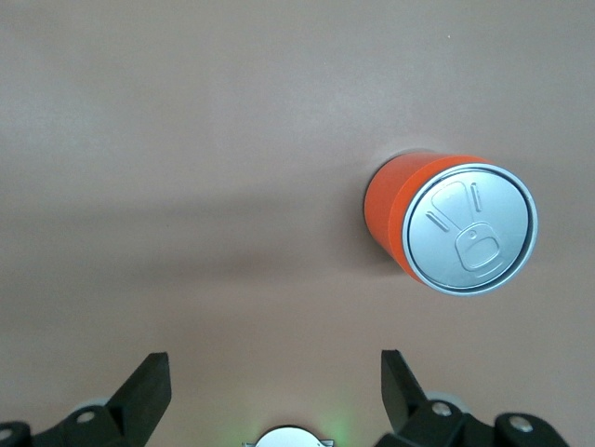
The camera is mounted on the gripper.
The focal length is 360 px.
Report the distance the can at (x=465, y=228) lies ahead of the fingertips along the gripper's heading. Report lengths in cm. 26.7 centimeters.
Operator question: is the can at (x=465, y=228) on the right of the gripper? Yes.
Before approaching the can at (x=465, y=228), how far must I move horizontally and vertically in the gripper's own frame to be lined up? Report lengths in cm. Right: 21.1 centimeters; up: 2.4 centimeters.
